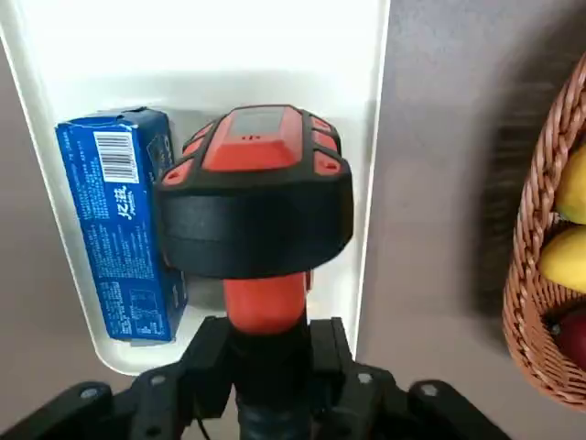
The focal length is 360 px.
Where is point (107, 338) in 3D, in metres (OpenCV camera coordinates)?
(-0.195, 0.119, 0.365)

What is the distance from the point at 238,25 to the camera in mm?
242

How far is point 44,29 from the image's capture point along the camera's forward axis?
24.8cm

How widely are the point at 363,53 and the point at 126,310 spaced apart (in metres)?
0.262

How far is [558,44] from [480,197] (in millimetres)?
115

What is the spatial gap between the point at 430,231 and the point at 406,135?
0.086 m

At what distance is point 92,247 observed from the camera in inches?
10.07

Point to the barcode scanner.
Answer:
(256, 206)

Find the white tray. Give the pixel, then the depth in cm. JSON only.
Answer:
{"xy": [211, 54], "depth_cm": 25.0}

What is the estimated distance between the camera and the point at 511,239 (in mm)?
302

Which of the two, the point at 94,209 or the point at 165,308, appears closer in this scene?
the point at 94,209

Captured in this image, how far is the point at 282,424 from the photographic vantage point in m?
0.124

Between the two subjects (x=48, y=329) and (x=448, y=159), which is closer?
(x=448, y=159)

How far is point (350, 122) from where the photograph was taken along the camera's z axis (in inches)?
10.45

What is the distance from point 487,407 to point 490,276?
17.3 cm

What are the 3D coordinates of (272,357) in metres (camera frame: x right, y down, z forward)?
(-0.008, 0.043, 0.115)

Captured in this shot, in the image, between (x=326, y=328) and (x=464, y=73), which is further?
(x=464, y=73)

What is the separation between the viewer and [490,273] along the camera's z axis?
0.316m

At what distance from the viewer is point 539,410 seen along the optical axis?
385mm
